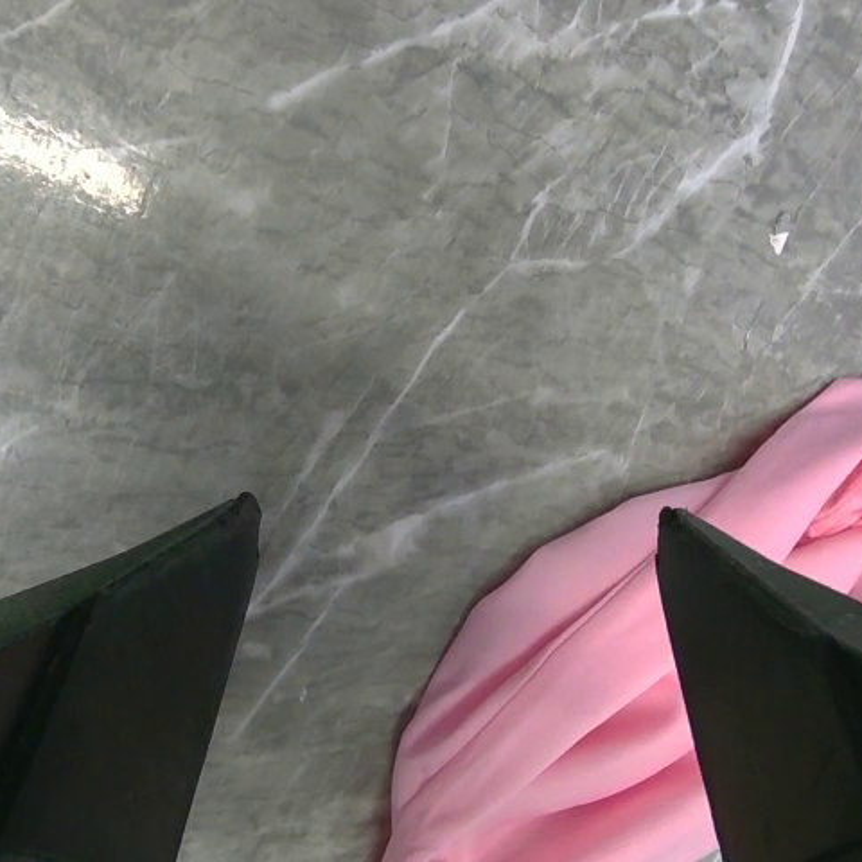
<question>Check the distance from my fingertips to the pink cloth at pixel <548, 749>. Measure in m. Leave out the unit.</question>
<answer>0.116</answer>
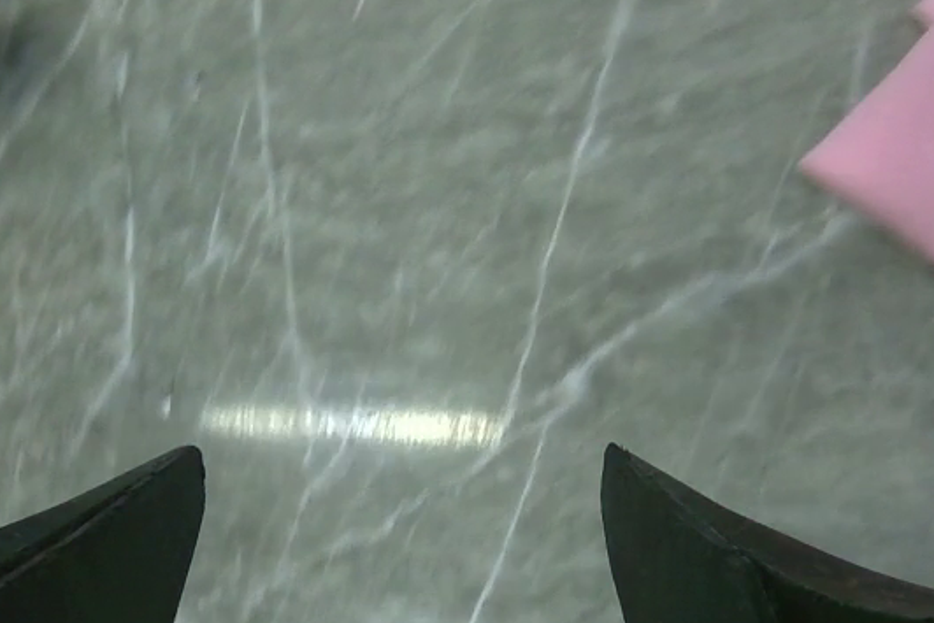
<question>Check the distance from my fingertips to the pink cloth at pixel <898, 155>. Measure in m. Leave out the unit.</question>
<answer>0.277</answer>
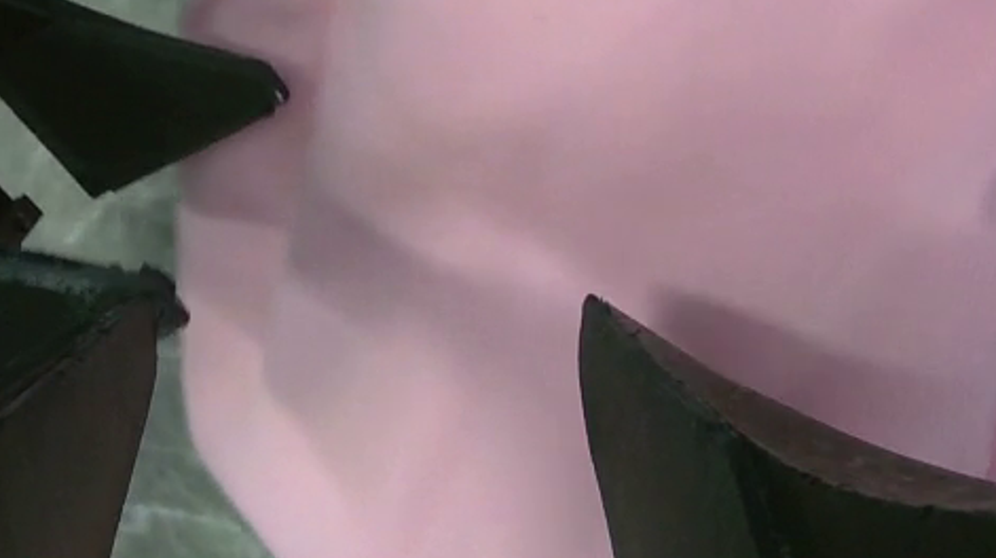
<question>Check the distance from my fingertips to the pink cloth at pixel <711, 64>. Measure in m. Leave out the unit.</question>
<answer>0.074</answer>
